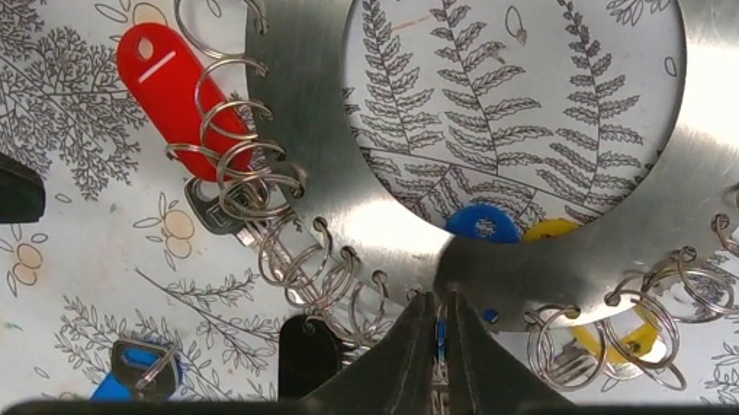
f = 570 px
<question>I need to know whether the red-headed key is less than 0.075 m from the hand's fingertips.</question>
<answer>No</answer>
